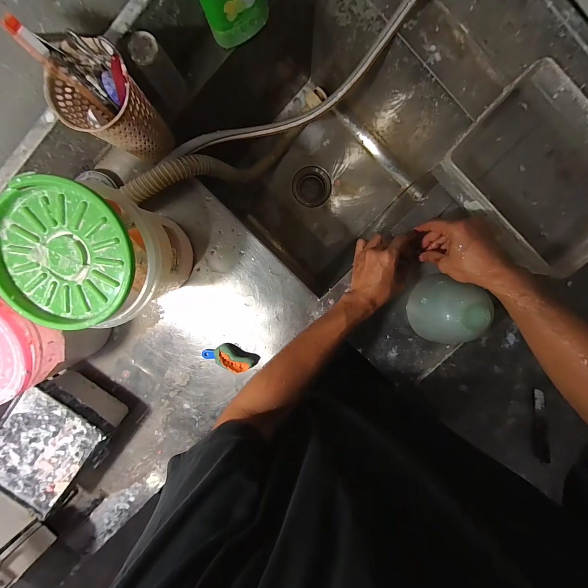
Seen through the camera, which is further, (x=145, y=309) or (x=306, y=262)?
(x=306, y=262)

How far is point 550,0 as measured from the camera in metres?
0.324

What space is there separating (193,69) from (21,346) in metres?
0.479

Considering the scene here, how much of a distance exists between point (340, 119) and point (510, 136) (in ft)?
1.350

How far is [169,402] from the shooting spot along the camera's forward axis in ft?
1.680

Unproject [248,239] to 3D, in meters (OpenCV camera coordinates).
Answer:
(-0.082, -0.099, 0.466)

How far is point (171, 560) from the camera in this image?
7.77 inches

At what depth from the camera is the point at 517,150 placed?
0.417m

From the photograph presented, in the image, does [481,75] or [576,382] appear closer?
[576,382]

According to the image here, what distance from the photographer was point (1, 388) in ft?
1.113

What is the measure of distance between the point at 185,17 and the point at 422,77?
385 mm

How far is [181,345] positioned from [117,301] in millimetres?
215

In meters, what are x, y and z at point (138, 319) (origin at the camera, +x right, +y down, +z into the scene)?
(-0.295, 0.049, 0.490)

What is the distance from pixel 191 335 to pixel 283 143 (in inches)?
21.68

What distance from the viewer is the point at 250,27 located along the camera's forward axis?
0.399m

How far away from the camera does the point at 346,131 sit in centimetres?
70.5

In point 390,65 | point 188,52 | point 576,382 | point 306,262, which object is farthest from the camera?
point 306,262

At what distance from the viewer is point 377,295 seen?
0.403 meters

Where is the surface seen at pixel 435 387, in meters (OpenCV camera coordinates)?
(0.259, 0.171, 0.471)

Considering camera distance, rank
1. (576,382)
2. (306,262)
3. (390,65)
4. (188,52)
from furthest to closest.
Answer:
(306,262) > (390,65) > (188,52) > (576,382)

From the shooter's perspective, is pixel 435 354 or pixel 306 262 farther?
pixel 306 262

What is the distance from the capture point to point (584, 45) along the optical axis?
332 millimetres

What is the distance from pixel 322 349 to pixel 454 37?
21.31 inches
